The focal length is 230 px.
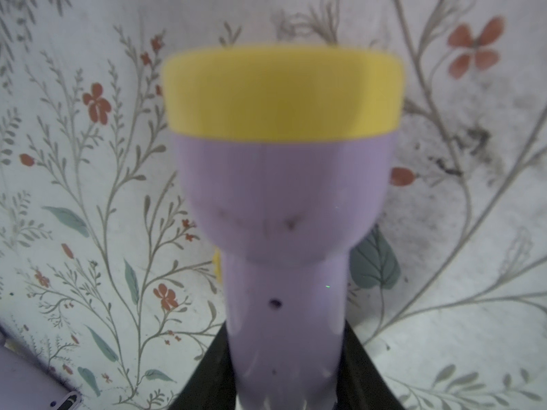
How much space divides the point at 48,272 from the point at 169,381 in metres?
0.10

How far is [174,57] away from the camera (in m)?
0.08

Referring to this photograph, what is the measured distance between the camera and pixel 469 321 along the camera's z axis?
7.6cm

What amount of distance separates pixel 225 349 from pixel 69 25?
12.2cm

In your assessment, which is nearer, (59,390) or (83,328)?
(83,328)

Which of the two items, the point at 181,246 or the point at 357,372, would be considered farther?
the point at 181,246

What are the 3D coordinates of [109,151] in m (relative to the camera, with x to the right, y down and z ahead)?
(-0.071, -0.022, 0.103)

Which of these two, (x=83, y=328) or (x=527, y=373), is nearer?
(x=527, y=373)

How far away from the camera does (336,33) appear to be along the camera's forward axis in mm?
61

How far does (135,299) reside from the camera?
138mm

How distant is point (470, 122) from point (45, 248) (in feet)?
0.71

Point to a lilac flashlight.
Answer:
[285,213]

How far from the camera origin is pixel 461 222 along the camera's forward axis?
67 millimetres

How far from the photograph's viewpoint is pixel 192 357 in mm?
140

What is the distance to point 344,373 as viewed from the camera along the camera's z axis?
2.92 inches

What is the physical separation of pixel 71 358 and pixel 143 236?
166 mm

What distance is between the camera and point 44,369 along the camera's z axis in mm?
226

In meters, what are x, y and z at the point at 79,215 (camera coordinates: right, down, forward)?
(-0.102, 0.005, 0.127)
